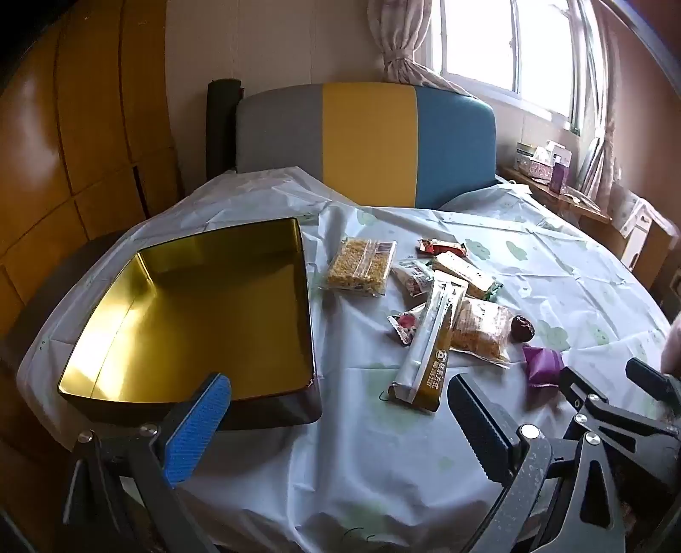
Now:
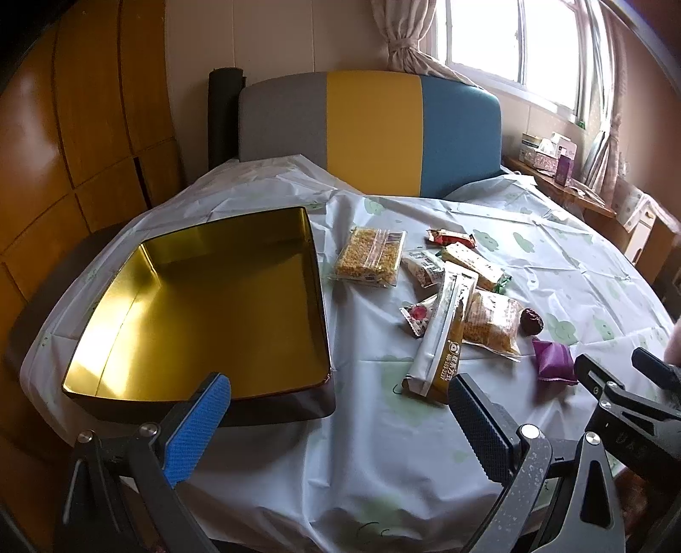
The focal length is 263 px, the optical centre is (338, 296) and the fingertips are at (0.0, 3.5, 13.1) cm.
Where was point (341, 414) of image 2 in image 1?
[328, 420]
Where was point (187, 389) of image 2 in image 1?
[184, 391]
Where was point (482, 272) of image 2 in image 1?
[472, 280]
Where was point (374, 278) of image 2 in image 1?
[363, 287]
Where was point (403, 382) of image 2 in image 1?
[389, 389]
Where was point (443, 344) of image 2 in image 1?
[430, 351]
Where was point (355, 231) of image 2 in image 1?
[346, 242]
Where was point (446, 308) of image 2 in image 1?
[434, 316]
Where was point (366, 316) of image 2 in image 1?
[354, 324]
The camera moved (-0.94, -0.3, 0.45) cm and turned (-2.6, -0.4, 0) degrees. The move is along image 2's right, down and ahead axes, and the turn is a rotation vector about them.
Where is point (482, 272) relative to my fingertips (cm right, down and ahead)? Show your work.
Match in image 1: (472, 280)
Lens distortion: too large to triangulate
Depth by eye ≈ 30.2 cm
Right of the camera ≈ 18.6 cm
Down from the camera ≈ -3.2 cm
From the fingertips = (right, down, depth) - fingertips = (18.6, -3.2, 30.2) - (0.0, 3.5, 13.1) = (18.6, -6.7, 17.1) cm
Is that point where the fingertips would close? no
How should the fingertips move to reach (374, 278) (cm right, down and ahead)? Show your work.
Match in image 1: (363, 287)
Lens distortion: small
With the camera's turn undone = (363, 287) rotated by (2.6, 0.4, 0) degrees = (365, 275)
Parallax in x = 365 - 374 = -9 px, too small to triangulate
Depth by eye ≈ 29.1 cm
Right of the camera = (x - centre x) * depth / focal length = (374 - 338) * 29.1 / 263 = 4.0 cm
Down from the camera = (y - centre y) * depth / focal length = (278 - 296) * 29.1 / 263 = -2.0 cm
From the fingertips = (right, down, depth) - fingertips = (4.0, -2.0, 29.1) - (0.0, 3.5, 13.1) = (4.0, -5.5, 16.0) cm
Is that point where the fingertips would close? no
